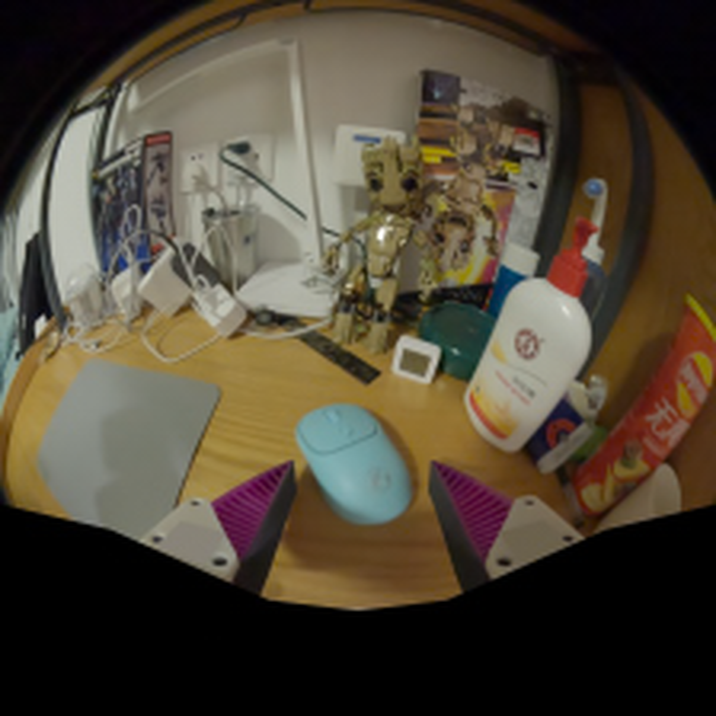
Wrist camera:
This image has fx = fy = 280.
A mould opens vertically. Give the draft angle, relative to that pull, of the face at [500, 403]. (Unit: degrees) 1
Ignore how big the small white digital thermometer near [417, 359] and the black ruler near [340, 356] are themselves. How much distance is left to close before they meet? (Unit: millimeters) 13
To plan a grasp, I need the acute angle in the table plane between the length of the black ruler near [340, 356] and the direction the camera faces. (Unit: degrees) 52
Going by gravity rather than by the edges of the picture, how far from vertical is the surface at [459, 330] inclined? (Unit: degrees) 89
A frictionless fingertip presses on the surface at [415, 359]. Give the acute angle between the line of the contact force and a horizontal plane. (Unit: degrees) 6
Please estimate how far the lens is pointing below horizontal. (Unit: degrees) 40
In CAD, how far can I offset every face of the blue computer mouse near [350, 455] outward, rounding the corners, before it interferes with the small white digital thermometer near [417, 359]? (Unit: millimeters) 80
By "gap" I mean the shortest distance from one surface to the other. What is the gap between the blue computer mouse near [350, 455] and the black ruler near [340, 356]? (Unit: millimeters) 62
